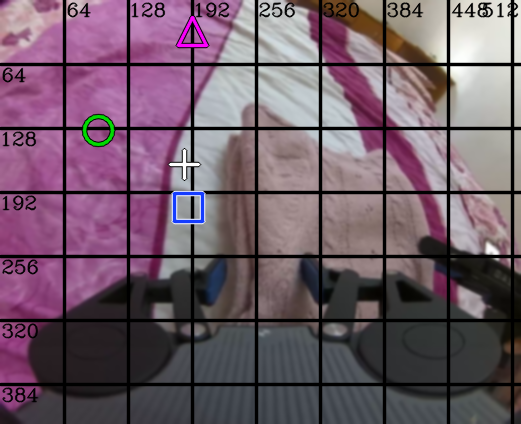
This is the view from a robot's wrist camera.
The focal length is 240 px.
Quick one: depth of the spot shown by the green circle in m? 0.203 metres
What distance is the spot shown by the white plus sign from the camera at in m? 0.223 metres
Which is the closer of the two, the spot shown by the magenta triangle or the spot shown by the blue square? the spot shown by the blue square
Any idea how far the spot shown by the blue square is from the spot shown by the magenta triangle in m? 0.456 metres
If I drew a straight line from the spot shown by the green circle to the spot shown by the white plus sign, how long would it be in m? 0.107 metres
